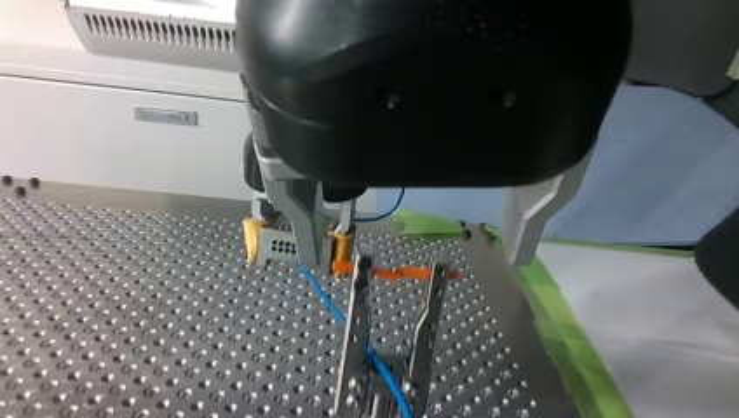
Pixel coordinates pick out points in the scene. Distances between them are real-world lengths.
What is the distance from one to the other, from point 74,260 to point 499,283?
392 mm

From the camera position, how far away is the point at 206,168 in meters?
1.085

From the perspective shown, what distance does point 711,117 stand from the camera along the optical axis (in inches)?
38.09

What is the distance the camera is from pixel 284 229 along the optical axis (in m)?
0.318

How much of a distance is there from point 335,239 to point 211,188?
85.9 cm

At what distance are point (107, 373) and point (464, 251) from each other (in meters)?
0.373

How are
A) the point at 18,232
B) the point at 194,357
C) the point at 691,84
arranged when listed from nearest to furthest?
the point at 194,357
the point at 18,232
the point at 691,84

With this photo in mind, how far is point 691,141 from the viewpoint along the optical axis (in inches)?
35.09

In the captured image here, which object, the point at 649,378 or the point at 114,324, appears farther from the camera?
the point at 649,378

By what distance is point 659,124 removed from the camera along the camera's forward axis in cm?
93.0

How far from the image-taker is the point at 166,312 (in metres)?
0.409

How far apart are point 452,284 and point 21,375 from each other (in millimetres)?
348

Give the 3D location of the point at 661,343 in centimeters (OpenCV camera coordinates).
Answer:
(25.7, 10.7, 47.8)

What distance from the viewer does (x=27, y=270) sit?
1.440ft

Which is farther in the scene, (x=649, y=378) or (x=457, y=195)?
(x=457, y=195)

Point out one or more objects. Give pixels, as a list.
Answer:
- cable [326,296]

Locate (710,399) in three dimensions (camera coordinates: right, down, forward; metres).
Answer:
(0.260, 0.136, 0.412)

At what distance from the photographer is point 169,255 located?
49.5 cm
